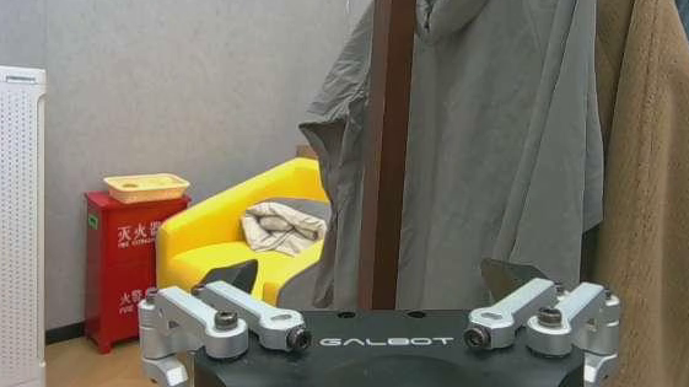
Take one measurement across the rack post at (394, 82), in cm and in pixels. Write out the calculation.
Real span ≈ 4.5 cm
Edges: (370, 81), (409, 83)
Span in pixels = √((409 - 370)² + (83 - 81)²) = 39 px
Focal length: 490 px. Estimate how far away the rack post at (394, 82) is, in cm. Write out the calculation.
Distance = focal length · real span / span in pixels = 490 · 4.5 / 39 = 56.5 cm
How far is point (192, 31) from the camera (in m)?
2.146
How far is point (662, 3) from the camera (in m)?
0.447
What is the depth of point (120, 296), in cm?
177.1
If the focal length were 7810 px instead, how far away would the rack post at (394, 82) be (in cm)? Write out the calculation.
Distance = focal length · real span / span in pixels = 7810 · 4.5 / 39 = 901.2 cm
